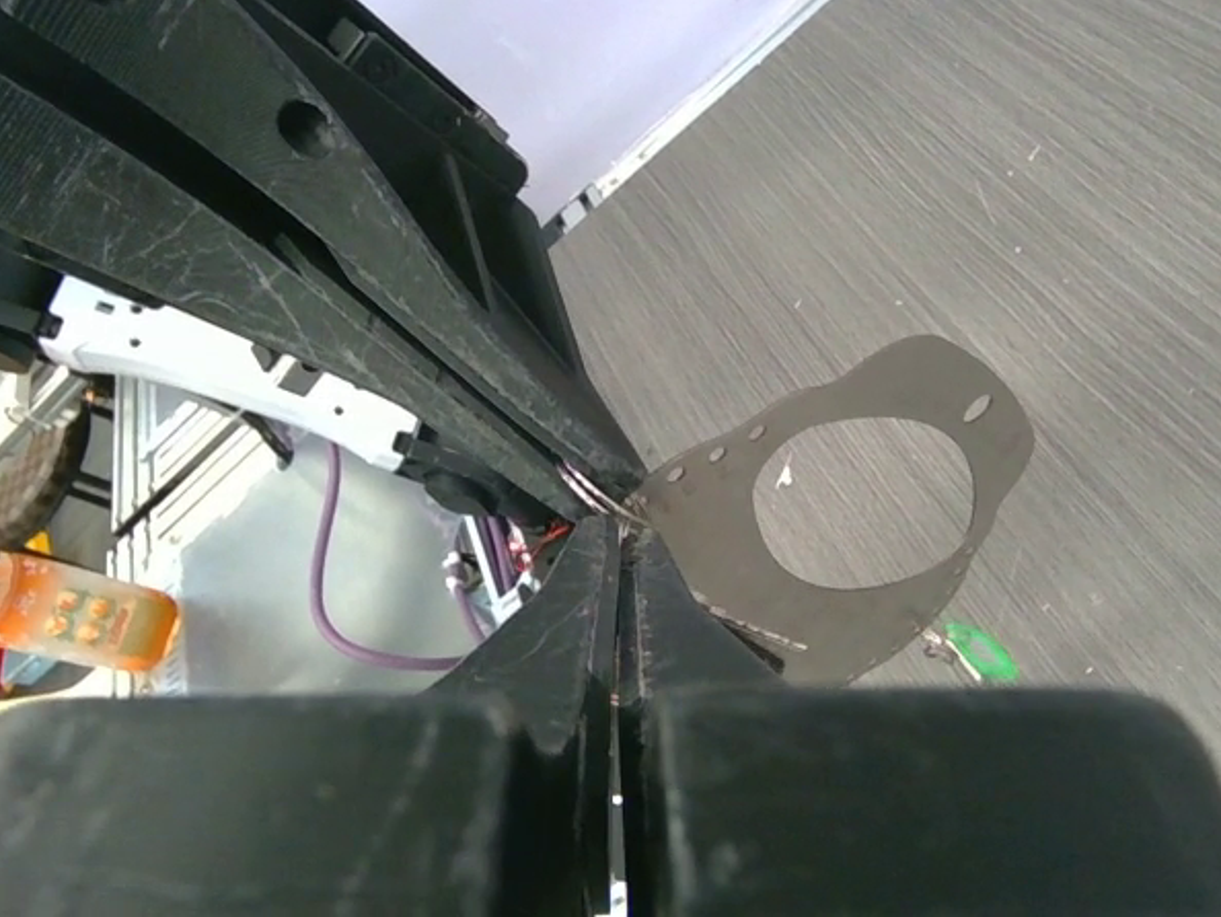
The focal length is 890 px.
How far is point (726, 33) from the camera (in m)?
0.781
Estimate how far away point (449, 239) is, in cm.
17.2
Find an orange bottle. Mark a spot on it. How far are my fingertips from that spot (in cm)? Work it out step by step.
Where the fingertips would meet: at (620, 543), depth ≈ 14.9 cm
Orange bottle: at (29, 603), depth ≈ 73.8 cm
Forward = object depth - fingertip depth = 73.8 - 14.9 = 58.9 cm
Right of the fingertips ≈ -50.8 cm
Down from the fingertips ≈ 12.4 cm
Straight-line distance = √(forward² + right² + down²) = √(58.9² + (-50.8)² + 12.4²) = 78.8 cm
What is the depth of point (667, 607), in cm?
10.2
